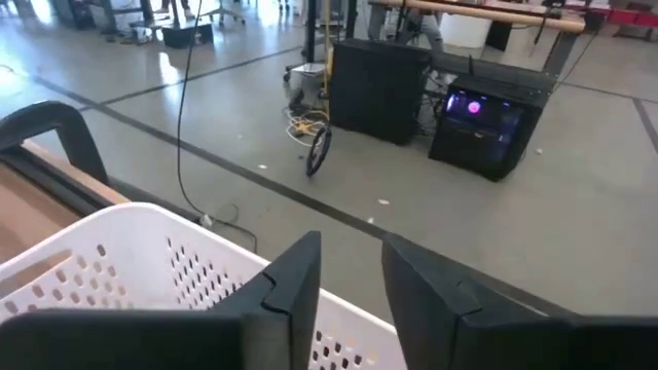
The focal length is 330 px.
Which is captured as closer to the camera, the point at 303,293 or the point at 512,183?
the point at 303,293

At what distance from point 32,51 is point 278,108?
278.8 cm

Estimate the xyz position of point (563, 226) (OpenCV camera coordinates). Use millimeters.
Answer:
(1209, 202, 1678)

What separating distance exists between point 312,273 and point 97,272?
0.173 m

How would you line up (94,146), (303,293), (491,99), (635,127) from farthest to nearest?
(635,127) → (491,99) → (94,146) → (303,293)

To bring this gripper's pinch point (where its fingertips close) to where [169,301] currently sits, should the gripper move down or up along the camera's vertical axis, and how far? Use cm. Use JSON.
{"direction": "down", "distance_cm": 5.8}

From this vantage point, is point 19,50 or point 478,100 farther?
point 19,50

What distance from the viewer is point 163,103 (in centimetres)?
254.0

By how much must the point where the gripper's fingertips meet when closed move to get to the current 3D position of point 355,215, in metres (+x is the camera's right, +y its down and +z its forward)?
(0.131, 0.120, 1.521)

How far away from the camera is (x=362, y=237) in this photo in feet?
4.949

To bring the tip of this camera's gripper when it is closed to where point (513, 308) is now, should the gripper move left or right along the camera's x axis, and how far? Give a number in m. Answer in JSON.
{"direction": "right", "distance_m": 0.023}

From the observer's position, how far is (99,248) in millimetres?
194

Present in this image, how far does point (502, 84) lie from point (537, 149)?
28.00 inches

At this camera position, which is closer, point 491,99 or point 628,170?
point 491,99

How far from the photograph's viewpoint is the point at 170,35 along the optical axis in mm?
3587

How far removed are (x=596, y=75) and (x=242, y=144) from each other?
13.040ft

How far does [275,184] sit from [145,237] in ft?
5.258

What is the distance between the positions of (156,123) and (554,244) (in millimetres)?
2455

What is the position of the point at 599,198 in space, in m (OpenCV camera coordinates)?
(1.571, 0.069, 1.892)

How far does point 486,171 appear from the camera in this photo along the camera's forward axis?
198.1 cm

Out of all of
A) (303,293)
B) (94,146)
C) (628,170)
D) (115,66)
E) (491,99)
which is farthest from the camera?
(115,66)

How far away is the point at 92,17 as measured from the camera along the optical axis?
409.0 centimetres

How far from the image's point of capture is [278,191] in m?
1.737

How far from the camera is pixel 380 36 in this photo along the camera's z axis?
239.2cm

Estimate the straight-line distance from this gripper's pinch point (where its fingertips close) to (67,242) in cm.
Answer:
16.3

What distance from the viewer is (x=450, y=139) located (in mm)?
2029

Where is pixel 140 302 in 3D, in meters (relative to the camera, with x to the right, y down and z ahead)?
(-0.125, 0.078, 0.222)
